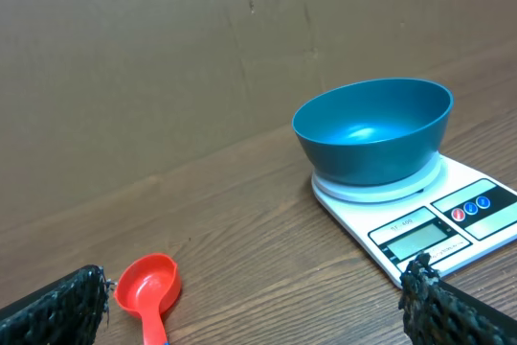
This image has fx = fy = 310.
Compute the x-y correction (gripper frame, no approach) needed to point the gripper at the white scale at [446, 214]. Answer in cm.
Move the gripper 18 centimetres to the right and 9 centimetres down.

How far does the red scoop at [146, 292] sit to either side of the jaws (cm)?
Looks like 12 centimetres to the left.

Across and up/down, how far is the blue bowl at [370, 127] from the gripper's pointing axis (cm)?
The sideways and vertical offset from the gripper's axis to the blue bowl at [370, 127] is 15 centimetres to the right and 6 centimetres down.

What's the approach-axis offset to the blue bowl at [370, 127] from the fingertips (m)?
I'd say 0.33 metres.

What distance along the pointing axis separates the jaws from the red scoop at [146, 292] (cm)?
About 17 centimetres.

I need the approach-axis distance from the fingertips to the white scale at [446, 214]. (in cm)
18 centimetres more.

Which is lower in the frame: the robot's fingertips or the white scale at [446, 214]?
The robot's fingertips are lower in the frame.

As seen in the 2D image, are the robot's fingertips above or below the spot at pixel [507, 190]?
The robot's fingertips appear below the spot at pixel [507, 190] in the 2D image.

